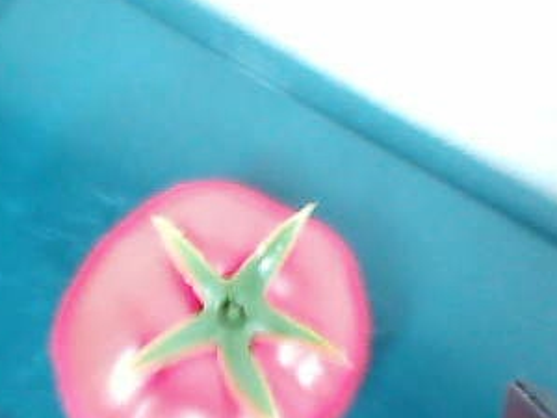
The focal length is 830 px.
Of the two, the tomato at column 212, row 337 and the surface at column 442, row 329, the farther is the surface at column 442, row 329.
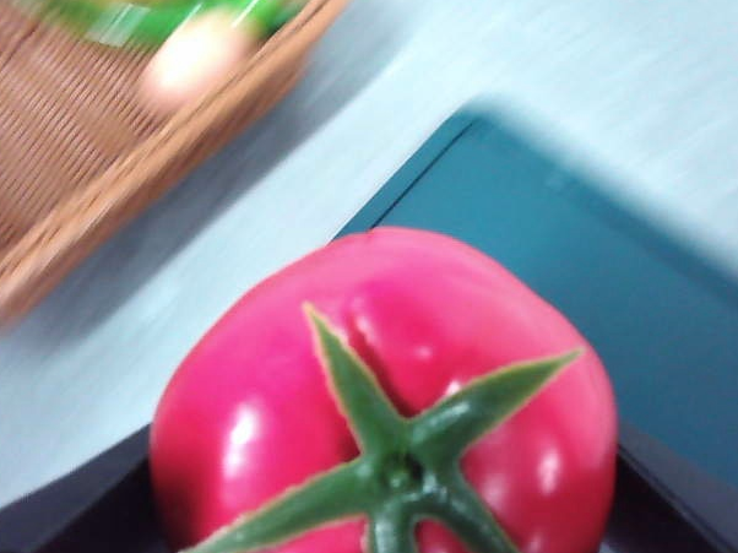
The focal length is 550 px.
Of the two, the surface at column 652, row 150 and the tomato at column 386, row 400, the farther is the surface at column 652, row 150.
